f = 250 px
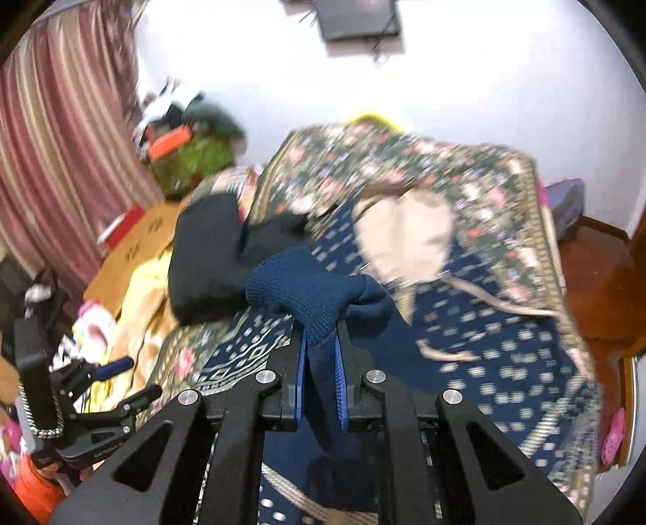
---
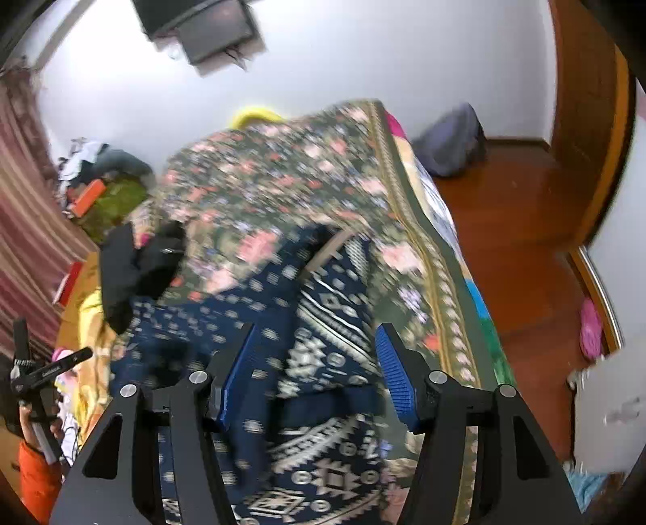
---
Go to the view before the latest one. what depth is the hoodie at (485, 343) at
About 20.1 cm.
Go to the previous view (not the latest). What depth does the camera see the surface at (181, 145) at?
About 120.8 cm.
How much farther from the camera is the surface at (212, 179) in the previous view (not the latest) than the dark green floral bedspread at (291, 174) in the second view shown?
48.0 cm.
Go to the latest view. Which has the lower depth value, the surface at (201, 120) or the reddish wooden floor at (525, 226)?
The reddish wooden floor at (525, 226).
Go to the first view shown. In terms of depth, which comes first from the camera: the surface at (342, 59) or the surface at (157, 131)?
The surface at (342, 59).
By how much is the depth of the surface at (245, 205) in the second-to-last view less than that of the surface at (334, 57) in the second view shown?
31.8 cm.
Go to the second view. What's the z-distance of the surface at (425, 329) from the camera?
About 23.1 cm.
